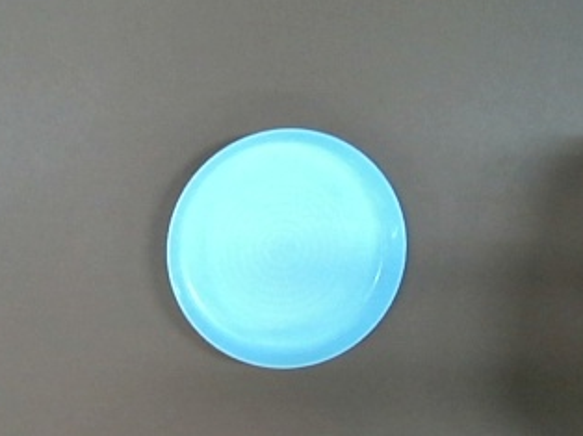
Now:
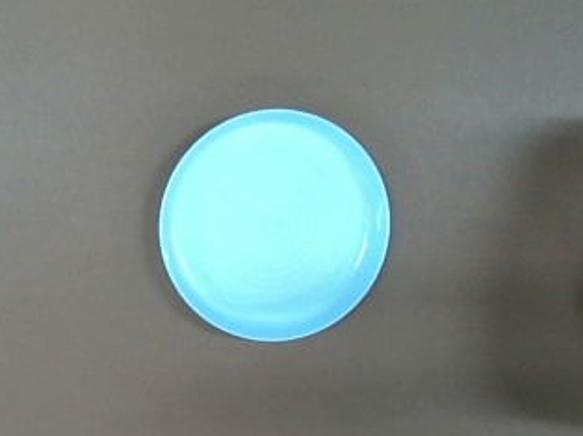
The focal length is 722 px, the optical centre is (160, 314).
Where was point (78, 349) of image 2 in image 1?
[83, 375]
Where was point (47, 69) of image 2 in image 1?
[50, 86]
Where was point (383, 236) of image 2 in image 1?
[399, 260]
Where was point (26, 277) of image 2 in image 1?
[29, 300]
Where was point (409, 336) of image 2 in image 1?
[424, 361]
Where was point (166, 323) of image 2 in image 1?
[173, 348]
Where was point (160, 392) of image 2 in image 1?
[167, 418]
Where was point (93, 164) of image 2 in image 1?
[98, 184]
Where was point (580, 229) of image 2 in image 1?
out of view
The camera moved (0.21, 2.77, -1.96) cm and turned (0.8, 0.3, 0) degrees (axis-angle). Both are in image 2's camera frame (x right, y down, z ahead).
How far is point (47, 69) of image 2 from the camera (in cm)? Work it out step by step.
Match in image 1: (50, 86)
Lens distortion: small
With the camera's turn undone = (50, 86) rotated by (-0.8, -0.3, 0) degrees = (47, 97)
Parallax in y = 97 - 69 = 28 px
Pixels from centre = 97 - 314 = -217 px
Depth = (focal length × move down - pixels from centre × move ahead) / parallax = (722 × 2.77 - (-217) × (-1.96)) / 28 = (1999.94 - 425.32) / 28 = 1574.62 / 28 = 56.2 cm
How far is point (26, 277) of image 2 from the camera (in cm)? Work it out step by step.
Match in image 1: (29, 300)
Lens distortion: small
With the camera's turn undone = (29, 300) rotated by (-0.8, -0.3, 0) degrees = (25, 310)
Parallax in y = 310 - 277 = 33 px
Pixels from centre = 310 - 314 = -4 px
Depth = (focal length × move down - pixels from centre × move ahead) / parallax = (722 × 2.77 - (-4) × (-1.96)) / 33 = (1999.94 - 7.84) / 33 = 1992.1 / 33 = 60.4 cm
